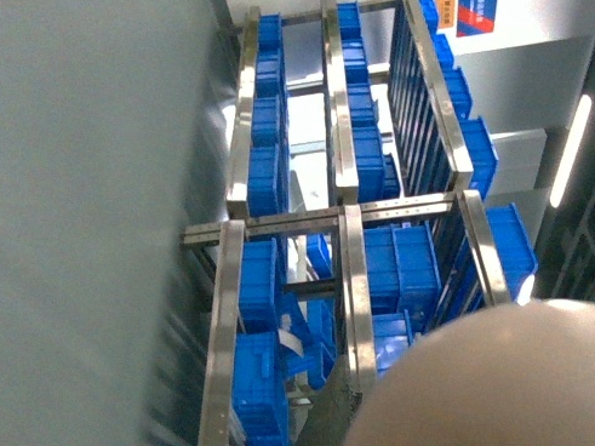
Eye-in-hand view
### What's the depth to the spot at x=324, y=439? No need to be exact. Answer in a sentence.
The spot at x=324, y=439 is at a depth of 10 cm.

### What's the depth to the spot at x=521, y=313? No need to be exact. Answer in a sentence.
The spot at x=521, y=313 is at a depth of 8 cm.

### What's the depth to the spot at x=441, y=442? No need to be exact. Answer in a sentence.
The spot at x=441, y=442 is at a depth of 7 cm.

### What's the depth to the spot at x=412, y=432? No need to be exact. Answer in a sentence.
The spot at x=412, y=432 is at a depth of 7 cm.

### What's the depth to the spot at x=455, y=361? No need to be exact. Answer in a sentence.
The spot at x=455, y=361 is at a depth of 7 cm.

### What's the depth to the spot at x=451, y=373? No need to be exact. Answer in a sentence.
The spot at x=451, y=373 is at a depth of 7 cm.

### Tell me the distance between the camera and the spot at x=388, y=415. No need to be exact. Answer in a sentence.
Looking through the camera, the spot at x=388, y=415 is about 8 cm away.

### Now find how far the spot at x=521, y=313 is from the spot at x=412, y=432. No need to be exact. Answer in a sentence.
As the crow flies, the spot at x=412, y=432 to the spot at x=521, y=313 is 3 cm.

